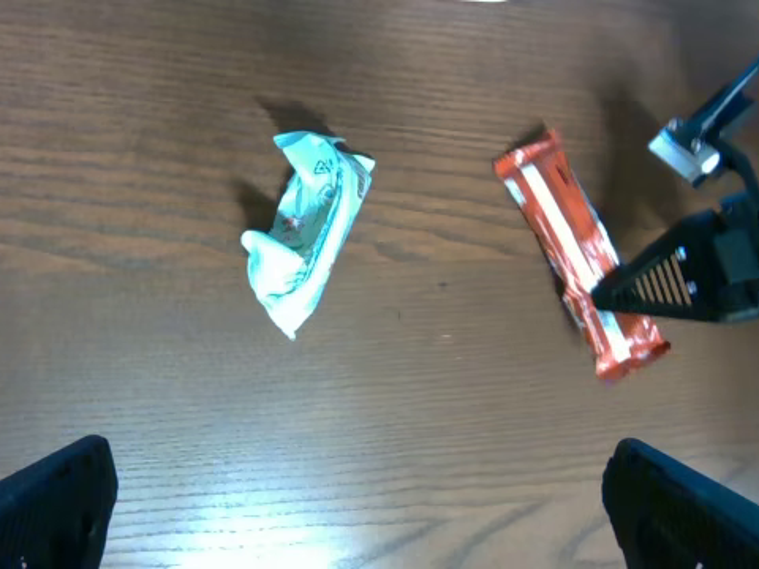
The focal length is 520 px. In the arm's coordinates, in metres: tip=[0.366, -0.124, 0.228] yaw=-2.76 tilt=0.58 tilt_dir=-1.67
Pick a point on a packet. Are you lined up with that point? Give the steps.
Packet: pixel (625, 339)
Going straight down, the gripper lands at: (243, 357)
Error right in the image ≈ 0.273 m
Error up in the image ≈ 0.010 m
Image right, in the arm's axes = (cos(yaw), sin(yaw)) = (cos(-2.76), sin(-2.76)) = (-0.928, -0.372)
Image up, in the arm's axes = (-sin(yaw), cos(yaw)) = (0.372, -0.928)
Move = error right × image right + error up × image up = 0.273 × (-0.928, -0.372) + 0.010 × (0.372, -0.928) = (-0.250, -0.111) m
New position = tip + move = (0.366, -0.124) + (-0.250, -0.111) = (0.116, -0.235) m
Distance to move = √((-0.250)² + (-0.111)²) = 0.274 m
Lined up (within 0.02 m)? 0.274 ≥ 0.02, so no
